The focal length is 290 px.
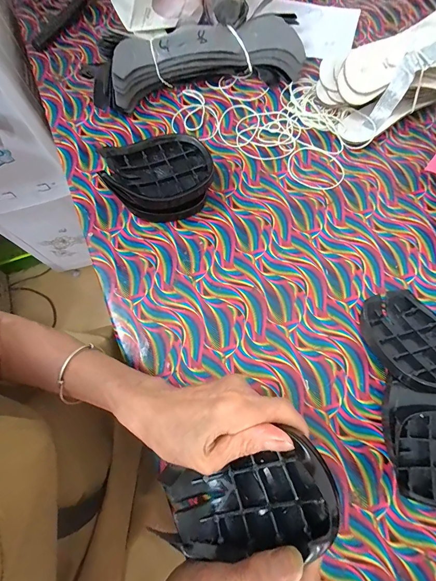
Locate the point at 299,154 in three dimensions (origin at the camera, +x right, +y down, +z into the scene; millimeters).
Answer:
(121, -201, 433)

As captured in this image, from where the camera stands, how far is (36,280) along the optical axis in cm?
114.5

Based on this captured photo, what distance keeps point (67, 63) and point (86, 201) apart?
284 mm

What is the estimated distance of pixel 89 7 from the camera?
0.545 m

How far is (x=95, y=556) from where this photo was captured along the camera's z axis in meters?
0.320

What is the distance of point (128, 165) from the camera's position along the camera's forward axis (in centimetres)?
36.7

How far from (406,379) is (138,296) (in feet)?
1.028

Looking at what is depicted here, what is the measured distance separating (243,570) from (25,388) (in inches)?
12.52

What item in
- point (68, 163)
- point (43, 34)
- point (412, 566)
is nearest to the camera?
point (412, 566)

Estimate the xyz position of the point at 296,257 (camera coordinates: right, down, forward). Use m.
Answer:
(0.102, -0.043, 0.379)

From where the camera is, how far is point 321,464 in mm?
202

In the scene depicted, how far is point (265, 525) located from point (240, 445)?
0.058 meters

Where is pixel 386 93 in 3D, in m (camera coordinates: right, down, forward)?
(0.238, -0.279, 0.415)

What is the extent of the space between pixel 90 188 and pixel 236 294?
0.850 ft

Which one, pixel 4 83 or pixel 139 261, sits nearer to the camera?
pixel 139 261

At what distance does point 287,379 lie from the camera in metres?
0.333

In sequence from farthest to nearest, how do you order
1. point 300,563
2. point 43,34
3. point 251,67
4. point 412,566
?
point 43,34, point 251,67, point 412,566, point 300,563

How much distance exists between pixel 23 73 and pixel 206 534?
0.773m

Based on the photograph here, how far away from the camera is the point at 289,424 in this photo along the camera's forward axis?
0.708 ft

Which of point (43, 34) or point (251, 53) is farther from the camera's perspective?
point (43, 34)

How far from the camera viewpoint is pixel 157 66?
1.451 ft

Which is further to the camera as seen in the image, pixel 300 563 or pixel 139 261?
pixel 139 261

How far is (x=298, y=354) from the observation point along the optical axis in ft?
1.121
